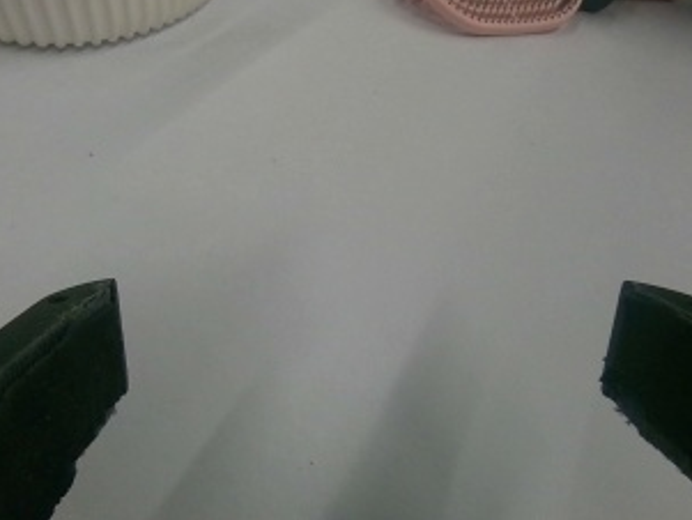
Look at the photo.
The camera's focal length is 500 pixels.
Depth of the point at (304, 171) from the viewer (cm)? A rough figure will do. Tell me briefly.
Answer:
19 centimeters from the camera.
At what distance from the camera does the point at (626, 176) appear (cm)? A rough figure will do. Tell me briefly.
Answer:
It's 23 centimeters away.
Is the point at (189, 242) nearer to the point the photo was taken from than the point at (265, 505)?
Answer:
no
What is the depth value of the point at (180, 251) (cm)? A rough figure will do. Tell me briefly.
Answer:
It's about 16 centimeters away.
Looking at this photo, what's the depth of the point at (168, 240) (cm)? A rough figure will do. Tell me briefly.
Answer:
Estimated at 16 centimeters.
